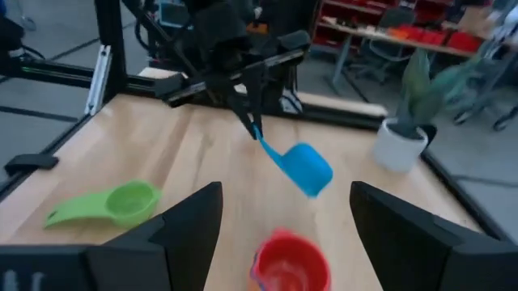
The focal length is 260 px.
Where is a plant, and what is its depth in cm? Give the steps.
Position in the image: (429, 94)
Edge pixels: (403, 76), (454, 102)
Size in the image = sqrt((454 - 403)^2 + (102 - 76)^2) = 57 px
Actual size ≈ 10.9 cm
Depth = focal length * actual size / size in the image = 260 * 10.9 / 57 = 49.7 cm
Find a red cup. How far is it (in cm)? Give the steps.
Position in the image: (290, 267)
Edge pixels: (254, 260), (325, 260)
Size in the image = 325 - 254 = 71 px
Actual size ≈ 7.6 cm
Depth = focal length * actual size / size in the image = 260 * 7.6 / 71 = 27.8 cm
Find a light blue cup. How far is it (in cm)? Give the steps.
Position in the image: (301, 162)
Edge pixels: (279, 167), (304, 143)
Size in the image = sqrt((304 - 279)^2 + (167 - 143)^2) = 35 px
Actual size ≈ 4.5 cm
Depth = focal length * actual size / size in the image = 260 * 4.5 / 35 = 33.4 cm
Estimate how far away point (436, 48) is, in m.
2.80
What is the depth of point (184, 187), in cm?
40.0
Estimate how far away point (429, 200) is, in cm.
48.1
